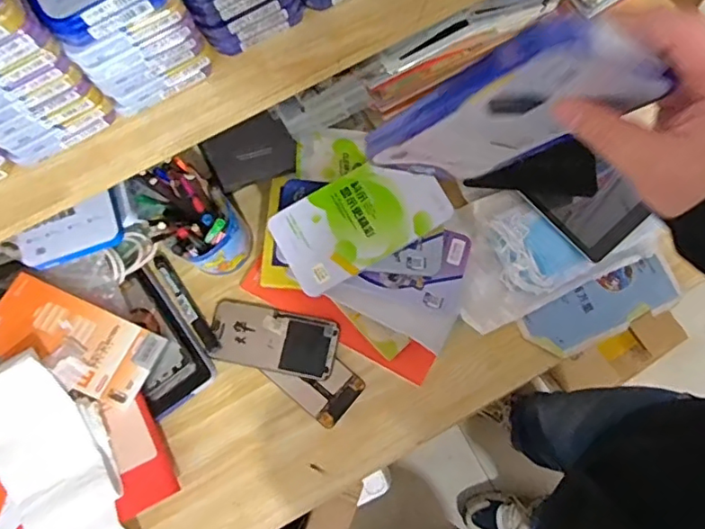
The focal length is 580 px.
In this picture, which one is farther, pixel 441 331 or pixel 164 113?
pixel 441 331

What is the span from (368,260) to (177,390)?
298 millimetres

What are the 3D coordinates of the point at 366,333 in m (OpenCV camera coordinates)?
(0.018, 0.085, 0.711)

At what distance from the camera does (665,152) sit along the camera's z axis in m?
0.283

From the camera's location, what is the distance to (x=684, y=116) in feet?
0.900

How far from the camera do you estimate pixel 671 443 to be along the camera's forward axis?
48.2 centimetres

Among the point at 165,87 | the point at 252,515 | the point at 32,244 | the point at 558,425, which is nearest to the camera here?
the point at 165,87

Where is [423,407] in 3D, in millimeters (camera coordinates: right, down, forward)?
(92, 184, 733)

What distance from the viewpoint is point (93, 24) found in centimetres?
45.1

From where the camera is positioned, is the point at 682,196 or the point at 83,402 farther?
the point at 83,402

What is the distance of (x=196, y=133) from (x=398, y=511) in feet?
3.777

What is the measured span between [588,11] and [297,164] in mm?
430

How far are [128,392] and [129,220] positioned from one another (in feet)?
0.689

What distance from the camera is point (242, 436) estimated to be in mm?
715

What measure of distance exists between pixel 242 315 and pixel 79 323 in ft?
0.612

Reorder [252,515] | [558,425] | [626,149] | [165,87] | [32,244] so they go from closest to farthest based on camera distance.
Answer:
[626,149]
[165,87]
[32,244]
[252,515]
[558,425]

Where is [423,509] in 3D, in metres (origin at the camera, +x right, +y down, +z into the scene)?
(0.176, 0.607, 1.418)

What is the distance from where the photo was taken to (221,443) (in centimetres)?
71.4

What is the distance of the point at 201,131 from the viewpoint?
1.848 feet

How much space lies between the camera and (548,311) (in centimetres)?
72.2

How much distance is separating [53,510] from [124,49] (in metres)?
0.504

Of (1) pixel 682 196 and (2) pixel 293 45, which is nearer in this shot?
(1) pixel 682 196

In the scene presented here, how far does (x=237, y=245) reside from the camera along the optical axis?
73.9 centimetres
